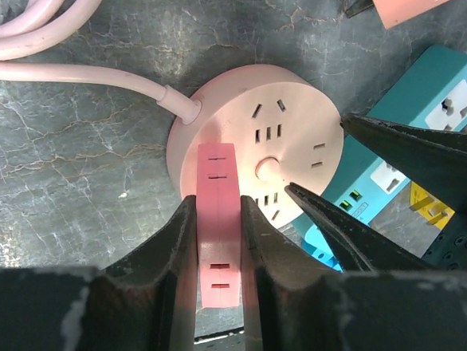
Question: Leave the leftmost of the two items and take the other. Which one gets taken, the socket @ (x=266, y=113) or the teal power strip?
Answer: The teal power strip

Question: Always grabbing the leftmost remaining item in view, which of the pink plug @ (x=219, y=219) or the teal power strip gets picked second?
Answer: The teal power strip

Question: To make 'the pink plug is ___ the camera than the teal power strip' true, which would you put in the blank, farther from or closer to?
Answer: Closer to

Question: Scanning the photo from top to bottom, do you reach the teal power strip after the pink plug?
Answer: No

